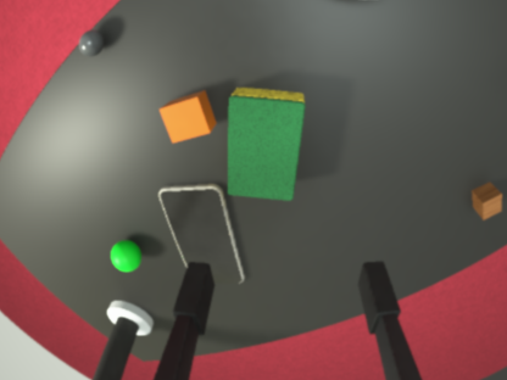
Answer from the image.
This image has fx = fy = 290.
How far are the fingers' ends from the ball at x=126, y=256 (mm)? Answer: Close to 291mm.
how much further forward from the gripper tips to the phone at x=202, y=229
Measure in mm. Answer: 168mm or so.
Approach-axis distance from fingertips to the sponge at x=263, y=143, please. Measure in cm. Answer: About 13.8cm, forward only.
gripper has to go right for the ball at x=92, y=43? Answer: No
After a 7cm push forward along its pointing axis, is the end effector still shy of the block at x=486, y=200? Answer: Yes
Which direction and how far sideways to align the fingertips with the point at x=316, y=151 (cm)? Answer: Approximately 3.0cm right.
